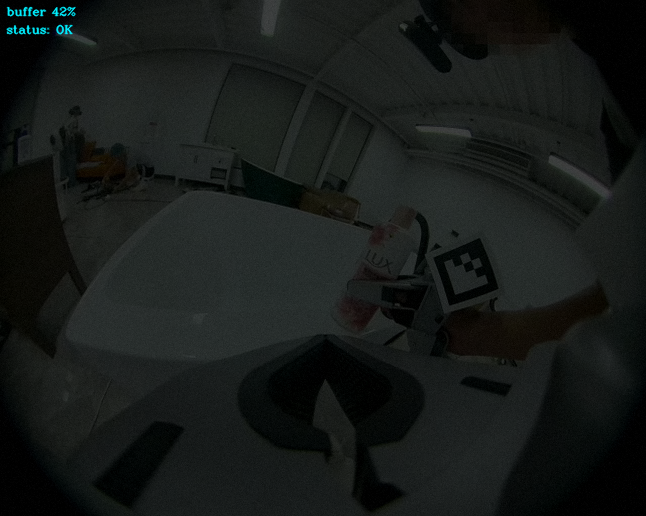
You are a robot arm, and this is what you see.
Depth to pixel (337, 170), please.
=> Around 343 centimetres.
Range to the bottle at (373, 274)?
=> Around 22 centimetres.
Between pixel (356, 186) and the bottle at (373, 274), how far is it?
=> Around 410 centimetres.
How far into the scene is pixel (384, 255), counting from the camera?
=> Around 21 centimetres.
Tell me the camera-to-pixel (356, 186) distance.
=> Around 374 centimetres.
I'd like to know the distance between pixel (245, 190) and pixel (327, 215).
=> Around 202 centimetres.
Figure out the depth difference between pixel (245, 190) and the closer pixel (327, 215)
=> Around 72 centimetres.
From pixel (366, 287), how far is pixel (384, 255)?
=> Around 5 centimetres.
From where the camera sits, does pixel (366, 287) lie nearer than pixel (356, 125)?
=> Yes.
